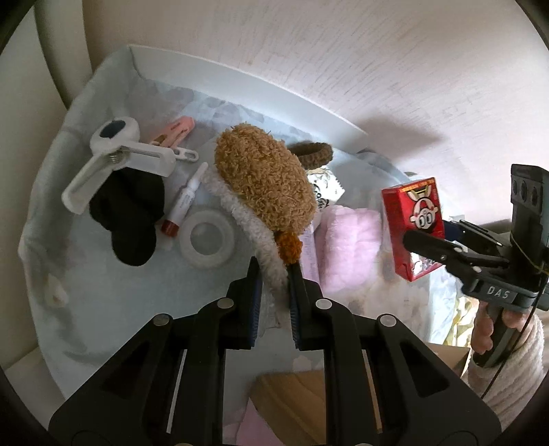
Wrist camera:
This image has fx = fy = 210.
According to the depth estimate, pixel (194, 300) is 13.6 centimetres from the camera.
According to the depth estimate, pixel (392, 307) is 22.5 centimetres from the camera.
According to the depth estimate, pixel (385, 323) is 6.1 centimetres from the camera.
